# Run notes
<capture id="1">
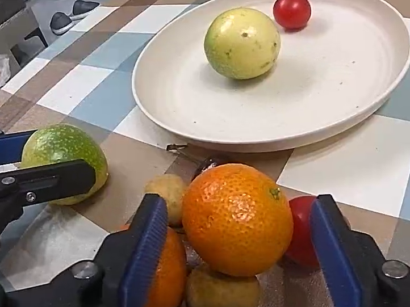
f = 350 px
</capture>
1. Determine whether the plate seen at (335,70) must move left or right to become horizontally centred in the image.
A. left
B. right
A
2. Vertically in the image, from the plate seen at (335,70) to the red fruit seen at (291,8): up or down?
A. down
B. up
B
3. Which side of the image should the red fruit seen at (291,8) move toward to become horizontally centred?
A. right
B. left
B
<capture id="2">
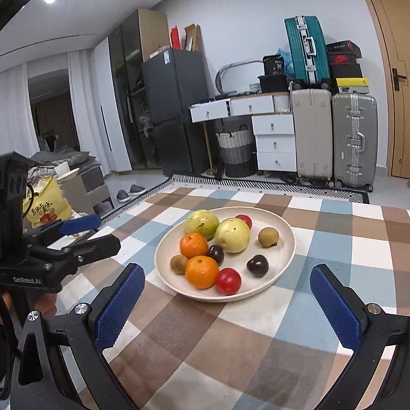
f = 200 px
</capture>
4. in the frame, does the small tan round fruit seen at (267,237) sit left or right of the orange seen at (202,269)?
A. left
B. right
B
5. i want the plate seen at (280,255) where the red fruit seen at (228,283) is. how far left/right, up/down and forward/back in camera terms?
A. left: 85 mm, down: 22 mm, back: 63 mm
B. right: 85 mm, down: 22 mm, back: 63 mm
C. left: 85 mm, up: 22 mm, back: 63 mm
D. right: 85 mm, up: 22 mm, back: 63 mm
A
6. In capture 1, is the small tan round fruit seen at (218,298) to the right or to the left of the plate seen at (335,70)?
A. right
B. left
B
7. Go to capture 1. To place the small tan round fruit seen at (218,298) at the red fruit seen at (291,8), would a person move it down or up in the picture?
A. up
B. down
A
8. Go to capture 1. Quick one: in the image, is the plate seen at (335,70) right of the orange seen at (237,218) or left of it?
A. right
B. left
A
